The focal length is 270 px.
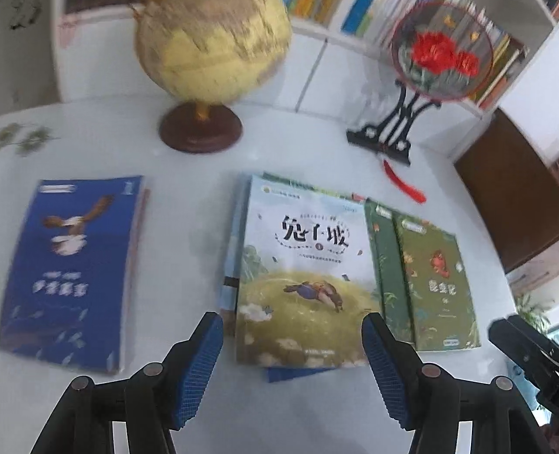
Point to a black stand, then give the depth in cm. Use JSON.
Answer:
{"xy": [399, 121], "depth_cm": 46.4}

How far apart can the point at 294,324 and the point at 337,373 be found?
7.9cm

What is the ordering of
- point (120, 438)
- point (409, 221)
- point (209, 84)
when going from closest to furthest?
point (120, 438) → point (209, 84) → point (409, 221)

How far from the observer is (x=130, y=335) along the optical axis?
0.220 meters

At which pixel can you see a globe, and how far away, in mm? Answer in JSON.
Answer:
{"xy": [210, 45], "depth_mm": 217}

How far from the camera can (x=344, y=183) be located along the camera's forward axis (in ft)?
1.415

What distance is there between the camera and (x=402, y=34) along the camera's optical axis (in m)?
0.323

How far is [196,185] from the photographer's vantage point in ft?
1.131

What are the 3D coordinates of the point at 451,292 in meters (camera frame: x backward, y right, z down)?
(-0.355, 0.275, 0.101)

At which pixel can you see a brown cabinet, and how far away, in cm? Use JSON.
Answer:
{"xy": [511, 201], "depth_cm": 47.5}

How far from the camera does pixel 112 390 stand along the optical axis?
6.0 cm

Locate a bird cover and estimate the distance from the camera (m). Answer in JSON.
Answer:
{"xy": [71, 271], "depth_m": 0.214}

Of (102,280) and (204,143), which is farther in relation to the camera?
(204,143)

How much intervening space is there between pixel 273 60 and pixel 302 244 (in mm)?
221

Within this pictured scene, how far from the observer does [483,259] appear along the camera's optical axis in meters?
0.460

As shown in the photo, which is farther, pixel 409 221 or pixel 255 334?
pixel 409 221

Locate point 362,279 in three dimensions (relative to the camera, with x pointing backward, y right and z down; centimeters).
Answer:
(-30.6, 9.9, 6.2)

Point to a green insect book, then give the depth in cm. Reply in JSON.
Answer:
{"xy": [437, 280], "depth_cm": 35.9}

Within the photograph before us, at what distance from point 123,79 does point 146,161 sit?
8.32 inches

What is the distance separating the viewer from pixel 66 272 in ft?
0.694

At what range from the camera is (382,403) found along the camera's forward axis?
0.801 feet

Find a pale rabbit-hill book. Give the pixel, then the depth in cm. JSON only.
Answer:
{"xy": [306, 280], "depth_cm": 28.4}

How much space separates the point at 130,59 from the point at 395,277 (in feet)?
1.837
